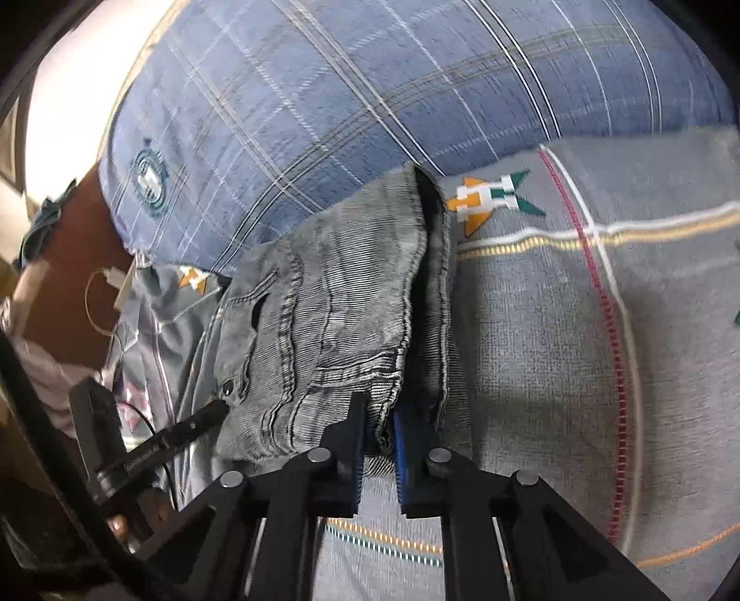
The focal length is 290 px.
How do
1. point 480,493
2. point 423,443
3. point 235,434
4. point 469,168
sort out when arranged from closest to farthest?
point 480,493, point 423,443, point 235,434, point 469,168

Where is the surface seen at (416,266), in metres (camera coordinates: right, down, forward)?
(0.021, -0.029, 0.140)

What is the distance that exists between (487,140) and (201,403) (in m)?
0.454

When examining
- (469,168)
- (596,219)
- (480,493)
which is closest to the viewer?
(480,493)

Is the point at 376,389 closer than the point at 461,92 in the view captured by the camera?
Yes

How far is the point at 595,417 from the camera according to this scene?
11.0 centimetres

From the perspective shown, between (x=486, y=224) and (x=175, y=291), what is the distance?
553mm

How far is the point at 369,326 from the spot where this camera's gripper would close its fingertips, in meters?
0.038

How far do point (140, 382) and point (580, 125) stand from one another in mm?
747

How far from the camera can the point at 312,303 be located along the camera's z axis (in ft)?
0.593

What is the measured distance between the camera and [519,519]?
5.2 cm

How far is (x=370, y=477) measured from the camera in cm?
17.1

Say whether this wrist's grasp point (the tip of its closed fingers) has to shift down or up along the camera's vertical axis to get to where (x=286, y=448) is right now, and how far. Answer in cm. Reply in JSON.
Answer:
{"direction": "down", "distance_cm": 3.8}

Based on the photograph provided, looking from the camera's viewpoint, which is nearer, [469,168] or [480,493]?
[480,493]

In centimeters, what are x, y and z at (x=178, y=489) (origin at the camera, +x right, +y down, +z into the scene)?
(-29.9, 25.3, 30.2)

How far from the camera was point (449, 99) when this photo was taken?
0.695ft

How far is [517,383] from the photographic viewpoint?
14.4cm

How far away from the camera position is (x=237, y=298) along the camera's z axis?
10.45 inches

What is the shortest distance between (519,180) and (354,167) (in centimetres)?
18.5

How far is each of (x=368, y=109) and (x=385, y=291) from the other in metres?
0.229

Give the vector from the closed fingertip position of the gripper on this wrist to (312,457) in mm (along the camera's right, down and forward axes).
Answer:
(-20, 4, -52)

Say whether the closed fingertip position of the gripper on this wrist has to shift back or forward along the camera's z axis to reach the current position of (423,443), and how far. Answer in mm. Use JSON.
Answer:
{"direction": "back", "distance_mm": 42}

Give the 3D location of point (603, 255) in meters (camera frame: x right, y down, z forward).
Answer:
(0.148, -0.044, 0.136)

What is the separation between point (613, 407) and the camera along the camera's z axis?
106 millimetres

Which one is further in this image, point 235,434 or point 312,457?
point 235,434

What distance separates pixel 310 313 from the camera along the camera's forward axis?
180 mm

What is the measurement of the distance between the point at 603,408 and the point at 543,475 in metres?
0.048
